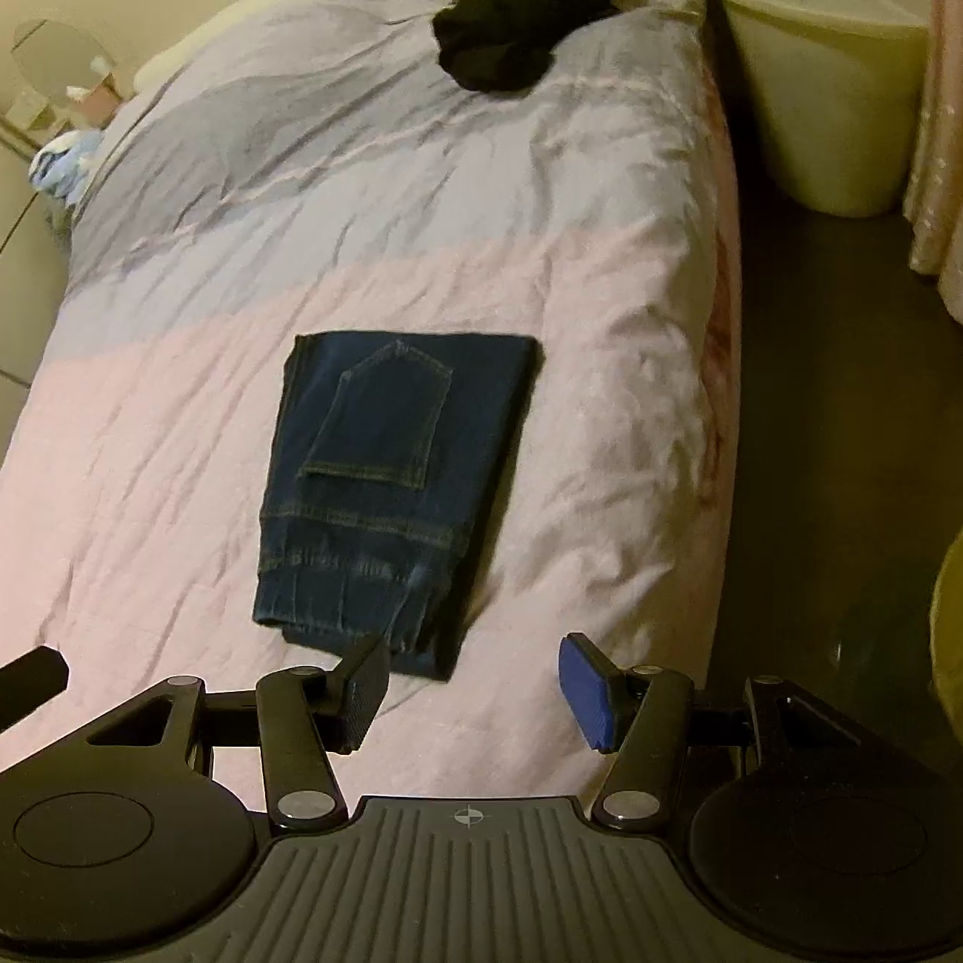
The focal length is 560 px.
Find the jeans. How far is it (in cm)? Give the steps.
Location: (393, 430)
Edges: (333, 652), (418, 335)
Span in the image = √((418 - 333)² + (652 - 335)²) = 328 px
Physical span ≈ 29.2 cm
Depth = focal length · physical span / span in the image = 560 · 29.2 / 328 = 49.9 cm
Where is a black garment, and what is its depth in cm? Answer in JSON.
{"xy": [496, 44], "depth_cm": 52.4}
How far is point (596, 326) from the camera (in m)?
0.436
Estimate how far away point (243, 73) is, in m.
0.757
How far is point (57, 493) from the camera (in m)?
0.783
